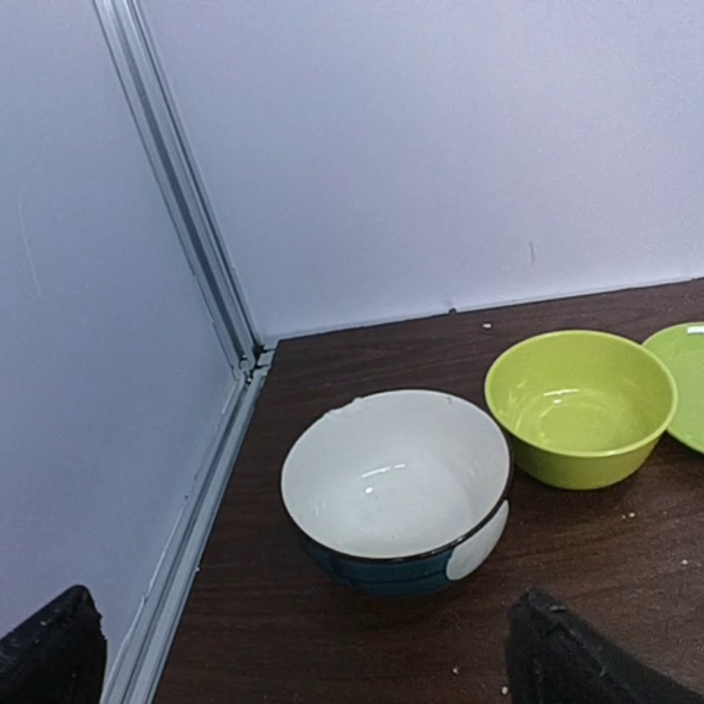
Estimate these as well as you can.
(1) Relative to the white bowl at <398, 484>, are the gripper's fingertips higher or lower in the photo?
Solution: In the photo, the gripper's fingertips appear lower than the white bowl at <398, 484>.
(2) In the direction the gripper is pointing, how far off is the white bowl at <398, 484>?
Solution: Roughly 154 millimetres.
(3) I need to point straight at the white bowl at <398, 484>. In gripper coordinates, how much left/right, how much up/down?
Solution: It's 52 millimetres to the right and 83 millimetres down.
